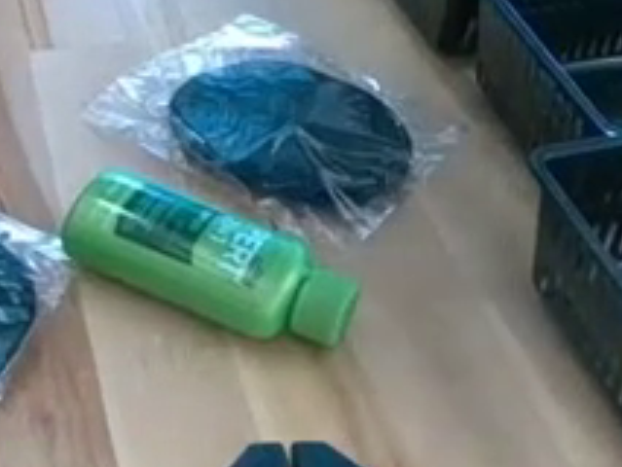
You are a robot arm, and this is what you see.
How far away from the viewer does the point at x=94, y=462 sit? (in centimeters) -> 27.1 cm
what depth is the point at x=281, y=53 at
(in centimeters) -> 42.7 cm
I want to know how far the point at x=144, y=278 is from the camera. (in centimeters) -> 30.8 cm
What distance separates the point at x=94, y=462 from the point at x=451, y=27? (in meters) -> 0.254 m
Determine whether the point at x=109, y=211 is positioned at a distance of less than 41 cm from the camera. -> yes
